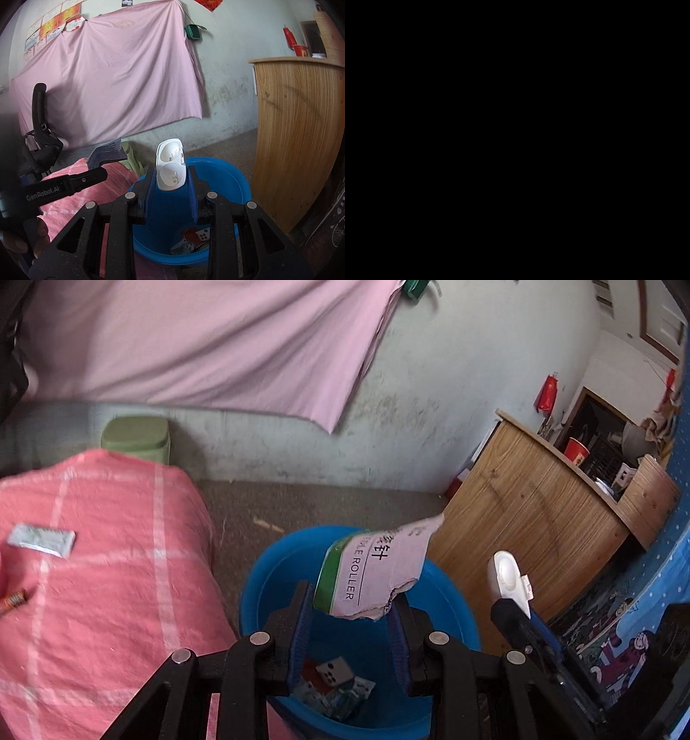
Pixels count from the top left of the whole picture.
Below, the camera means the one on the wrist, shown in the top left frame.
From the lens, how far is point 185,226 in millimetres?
389

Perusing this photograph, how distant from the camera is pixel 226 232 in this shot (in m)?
0.047

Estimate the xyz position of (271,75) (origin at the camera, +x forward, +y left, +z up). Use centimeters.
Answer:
(32.6, -36.1, 21.7)

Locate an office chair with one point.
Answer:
(42, 129)

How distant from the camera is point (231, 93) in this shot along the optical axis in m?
1.158

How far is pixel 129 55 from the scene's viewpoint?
33.65 inches

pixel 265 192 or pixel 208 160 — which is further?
pixel 265 192

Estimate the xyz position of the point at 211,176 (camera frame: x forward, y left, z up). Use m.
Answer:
(0.311, -0.104, -0.098)

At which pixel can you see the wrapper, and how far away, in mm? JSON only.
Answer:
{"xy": [106, 153], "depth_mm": 167}

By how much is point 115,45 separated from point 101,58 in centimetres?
15.8

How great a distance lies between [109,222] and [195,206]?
5.1 centimetres

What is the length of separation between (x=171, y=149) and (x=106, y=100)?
98.6 centimetres

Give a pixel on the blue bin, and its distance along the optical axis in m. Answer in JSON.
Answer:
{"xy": [241, 185], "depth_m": 0.214}

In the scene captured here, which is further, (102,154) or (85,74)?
(85,74)

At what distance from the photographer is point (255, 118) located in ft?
4.313

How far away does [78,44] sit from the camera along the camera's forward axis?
70.0 centimetres

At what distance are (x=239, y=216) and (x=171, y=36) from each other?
115.0 centimetres

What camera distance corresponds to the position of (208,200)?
0.073m

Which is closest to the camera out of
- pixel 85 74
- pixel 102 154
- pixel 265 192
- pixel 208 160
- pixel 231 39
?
pixel 102 154

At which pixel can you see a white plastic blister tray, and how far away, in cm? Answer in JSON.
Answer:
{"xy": [170, 165], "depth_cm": 11.9}

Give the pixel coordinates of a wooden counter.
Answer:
[299, 133]

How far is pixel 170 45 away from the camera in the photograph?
2.819 ft
